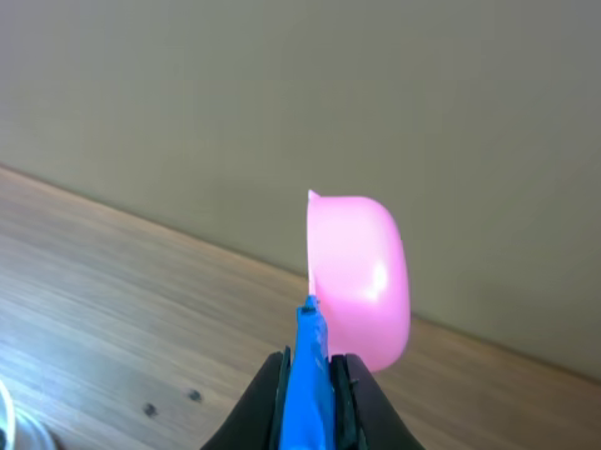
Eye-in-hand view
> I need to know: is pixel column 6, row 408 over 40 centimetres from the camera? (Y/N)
N.
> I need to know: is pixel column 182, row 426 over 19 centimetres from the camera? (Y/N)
Y.
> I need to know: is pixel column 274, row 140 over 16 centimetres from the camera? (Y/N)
Y.
